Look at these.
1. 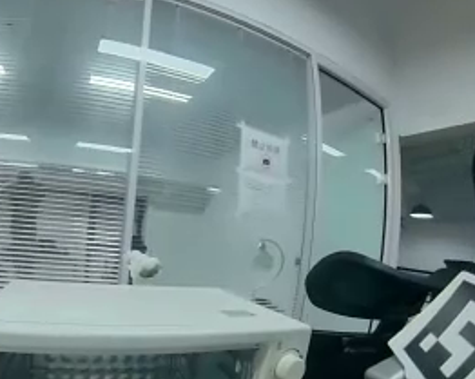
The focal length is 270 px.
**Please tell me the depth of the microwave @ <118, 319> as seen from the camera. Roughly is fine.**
Depth: 259 mm.

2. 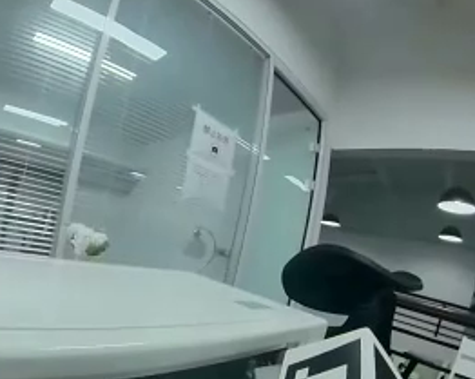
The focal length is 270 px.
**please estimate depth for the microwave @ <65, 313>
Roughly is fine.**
Depth: 141 mm.

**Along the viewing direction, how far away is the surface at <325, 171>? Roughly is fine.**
Around 2568 mm.

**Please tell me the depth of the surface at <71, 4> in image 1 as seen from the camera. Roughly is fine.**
1035 mm.

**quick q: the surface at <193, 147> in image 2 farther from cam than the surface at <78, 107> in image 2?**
yes

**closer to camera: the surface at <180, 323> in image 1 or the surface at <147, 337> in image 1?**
The surface at <147, 337> in image 1 is closer.

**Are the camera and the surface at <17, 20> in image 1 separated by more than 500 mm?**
yes

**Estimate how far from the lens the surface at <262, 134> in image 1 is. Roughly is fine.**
Depth: 1515 mm.

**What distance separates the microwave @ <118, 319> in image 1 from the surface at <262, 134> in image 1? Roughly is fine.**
I'd say 1350 mm.

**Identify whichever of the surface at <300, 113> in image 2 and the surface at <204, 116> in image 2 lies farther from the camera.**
That's the surface at <300, 113> in image 2.

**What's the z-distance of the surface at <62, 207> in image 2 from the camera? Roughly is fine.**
It's 809 mm away.

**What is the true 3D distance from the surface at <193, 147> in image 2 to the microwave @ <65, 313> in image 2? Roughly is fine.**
Best guess: 1224 mm.

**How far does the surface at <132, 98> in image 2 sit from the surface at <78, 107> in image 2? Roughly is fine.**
245 mm

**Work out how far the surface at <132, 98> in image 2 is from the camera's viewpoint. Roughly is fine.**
Around 1066 mm.

